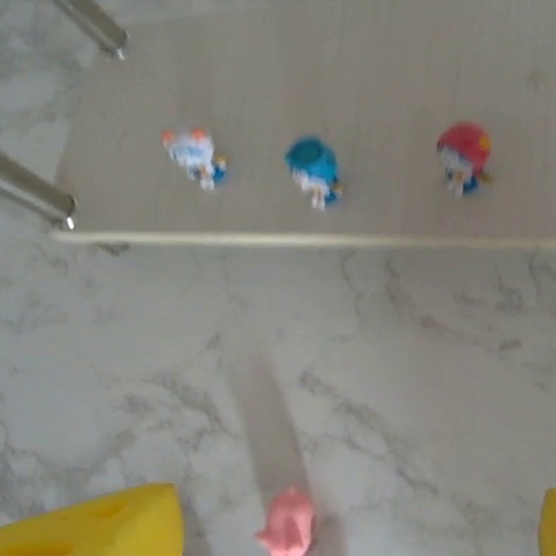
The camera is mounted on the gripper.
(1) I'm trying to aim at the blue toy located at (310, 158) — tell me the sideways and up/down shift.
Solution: 1.2 inches left and 0.7 inches up should do it.
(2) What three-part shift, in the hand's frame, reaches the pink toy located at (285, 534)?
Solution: 1.9 inches left, 8.0 inches down and 7.0 inches forward from the fingertips.
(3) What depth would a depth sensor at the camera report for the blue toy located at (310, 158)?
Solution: The depth is 12.5 inches.
